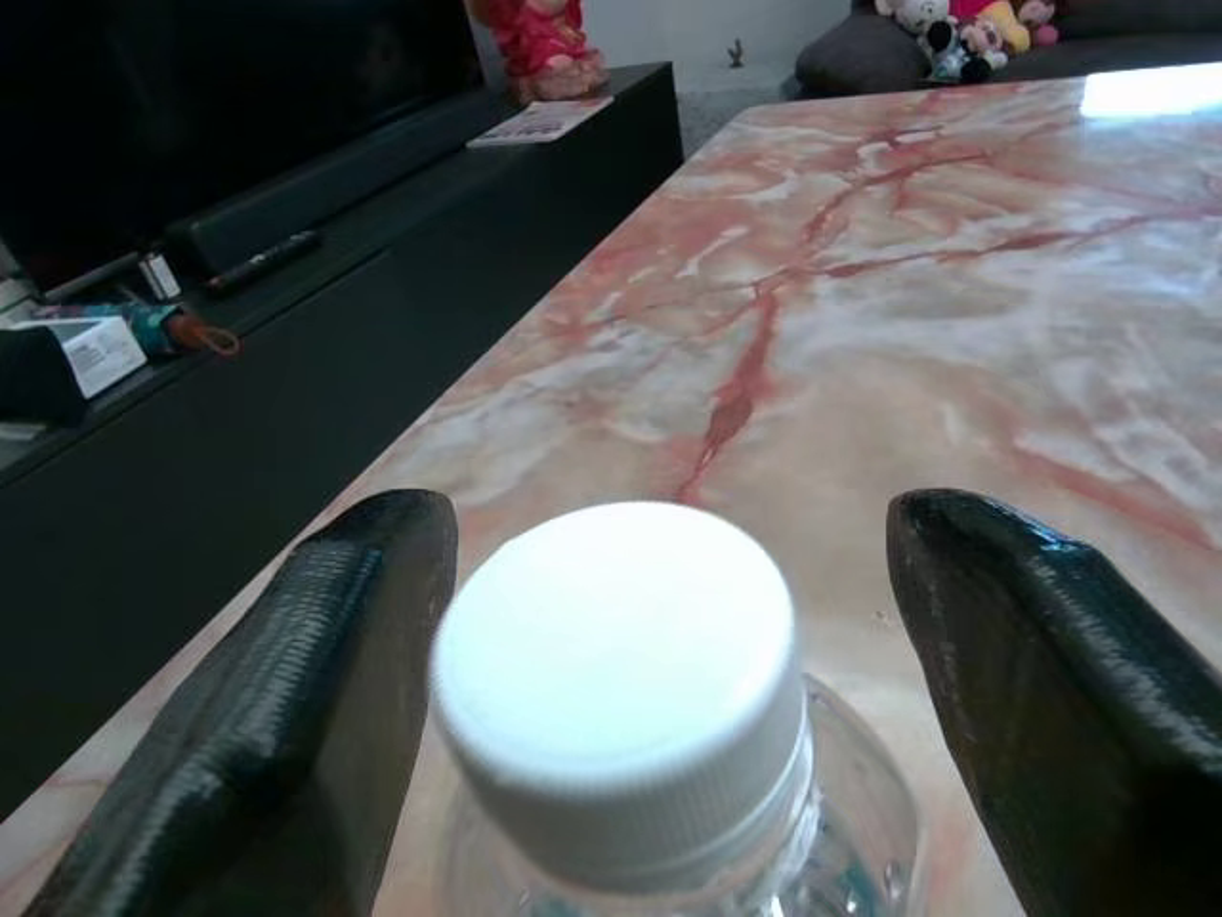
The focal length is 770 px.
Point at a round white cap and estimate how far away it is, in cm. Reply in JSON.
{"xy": [621, 698], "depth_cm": 6.2}
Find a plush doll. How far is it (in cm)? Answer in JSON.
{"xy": [1020, 37], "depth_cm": 152.7}
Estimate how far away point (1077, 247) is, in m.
0.37
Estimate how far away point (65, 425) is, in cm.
78.5
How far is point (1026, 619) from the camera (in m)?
0.07
